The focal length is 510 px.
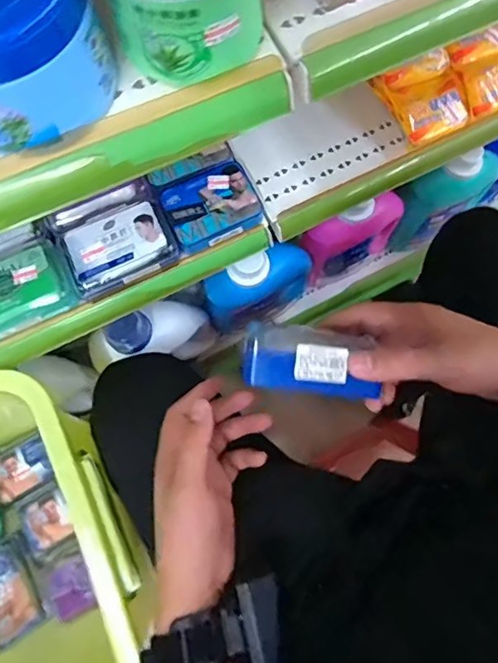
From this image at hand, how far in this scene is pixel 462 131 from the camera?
602 mm

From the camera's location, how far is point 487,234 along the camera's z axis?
2.147ft

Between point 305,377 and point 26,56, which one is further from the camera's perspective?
point 305,377

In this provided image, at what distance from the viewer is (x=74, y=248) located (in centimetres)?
53.9

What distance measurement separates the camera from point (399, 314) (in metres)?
0.428

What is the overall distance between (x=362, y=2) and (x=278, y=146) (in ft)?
0.964

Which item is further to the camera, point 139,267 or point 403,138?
point 403,138

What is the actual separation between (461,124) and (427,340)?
13.64 inches

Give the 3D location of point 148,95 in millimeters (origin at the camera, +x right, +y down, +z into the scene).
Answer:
(-64, -151, 307)

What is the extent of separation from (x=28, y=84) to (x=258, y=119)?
14.4 centimetres

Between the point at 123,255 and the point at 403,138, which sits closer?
the point at 123,255

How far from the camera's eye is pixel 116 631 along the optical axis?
529mm

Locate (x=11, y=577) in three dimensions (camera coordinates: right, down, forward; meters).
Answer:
(-0.309, 0.311, 0.759)

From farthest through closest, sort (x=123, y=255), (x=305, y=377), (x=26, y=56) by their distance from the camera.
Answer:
(x=123, y=255)
(x=305, y=377)
(x=26, y=56)

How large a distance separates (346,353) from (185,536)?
184 mm

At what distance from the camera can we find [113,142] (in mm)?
300

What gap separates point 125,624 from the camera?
0.533 meters

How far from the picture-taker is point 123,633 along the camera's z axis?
0.530 m

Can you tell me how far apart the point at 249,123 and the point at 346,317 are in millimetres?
199

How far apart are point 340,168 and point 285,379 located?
31.2 centimetres

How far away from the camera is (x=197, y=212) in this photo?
1.788ft

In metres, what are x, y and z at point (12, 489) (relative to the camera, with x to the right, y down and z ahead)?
(-0.322, 0.207, 0.772)

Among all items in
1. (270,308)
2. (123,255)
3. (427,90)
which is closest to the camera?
(123,255)
